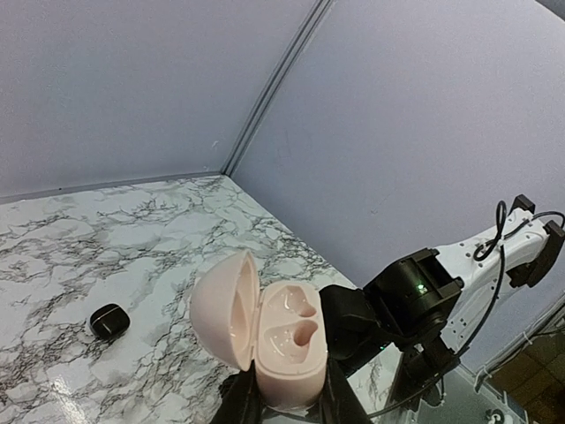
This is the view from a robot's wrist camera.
Verify: pixel (69, 57) has smaller depth from the camera than pixel (513, 57).
yes
depth from camera for pixel (522, 102)
In millimeters, please.
530 millimeters
Looking at this photo, is pixel (106, 346) or pixel (134, 303) farther from where the picture was taken?
pixel (134, 303)
